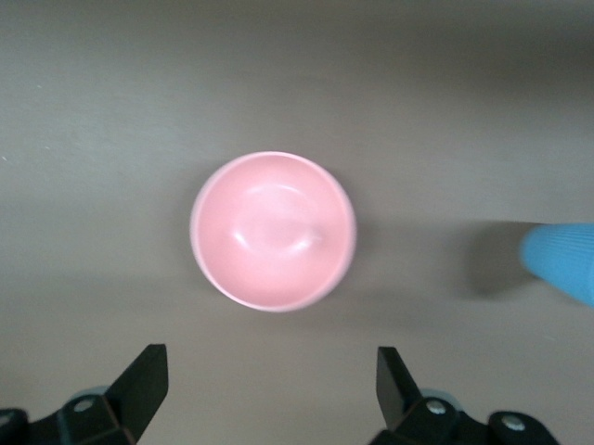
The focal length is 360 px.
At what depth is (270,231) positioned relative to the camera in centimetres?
35.5

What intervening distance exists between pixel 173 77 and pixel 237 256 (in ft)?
0.59

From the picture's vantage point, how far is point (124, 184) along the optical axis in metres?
0.35

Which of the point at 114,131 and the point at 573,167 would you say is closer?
the point at 114,131

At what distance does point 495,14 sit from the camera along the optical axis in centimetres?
34.5

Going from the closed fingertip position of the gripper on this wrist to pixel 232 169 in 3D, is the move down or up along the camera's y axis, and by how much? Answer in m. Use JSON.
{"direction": "up", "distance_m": 0.105}

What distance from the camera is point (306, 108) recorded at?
13.70 inches

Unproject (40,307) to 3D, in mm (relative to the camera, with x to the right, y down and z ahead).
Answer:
(-262, 85, 360)

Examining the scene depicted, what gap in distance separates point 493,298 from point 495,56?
0.25 meters

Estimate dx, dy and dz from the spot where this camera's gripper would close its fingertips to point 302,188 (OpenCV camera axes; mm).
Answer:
(13, -93, 171)

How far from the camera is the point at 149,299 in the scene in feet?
1.20

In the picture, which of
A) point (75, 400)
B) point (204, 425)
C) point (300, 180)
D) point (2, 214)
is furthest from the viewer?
point (204, 425)

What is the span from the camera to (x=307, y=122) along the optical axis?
1.148ft

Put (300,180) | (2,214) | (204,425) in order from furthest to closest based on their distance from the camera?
(204,425) → (2,214) → (300,180)

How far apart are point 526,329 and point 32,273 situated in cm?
51.9

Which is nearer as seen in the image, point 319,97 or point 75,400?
point 75,400

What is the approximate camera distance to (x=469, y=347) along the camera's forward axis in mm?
387

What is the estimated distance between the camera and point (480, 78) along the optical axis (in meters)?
0.35

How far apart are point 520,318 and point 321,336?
0.22m

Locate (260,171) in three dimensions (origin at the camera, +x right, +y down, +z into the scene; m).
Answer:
(-0.034, -0.046, 0.317)

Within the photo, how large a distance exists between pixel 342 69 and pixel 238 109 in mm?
108

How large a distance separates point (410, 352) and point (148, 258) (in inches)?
11.46

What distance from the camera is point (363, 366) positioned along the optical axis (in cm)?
38.4

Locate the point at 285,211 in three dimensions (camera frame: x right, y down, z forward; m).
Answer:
(-0.014, -0.012, 0.352)

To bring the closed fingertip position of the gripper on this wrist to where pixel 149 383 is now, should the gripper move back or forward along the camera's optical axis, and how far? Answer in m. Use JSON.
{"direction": "back", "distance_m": 0.031}

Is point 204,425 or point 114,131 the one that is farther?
point 204,425

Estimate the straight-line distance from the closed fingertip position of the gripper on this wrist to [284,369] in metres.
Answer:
0.24
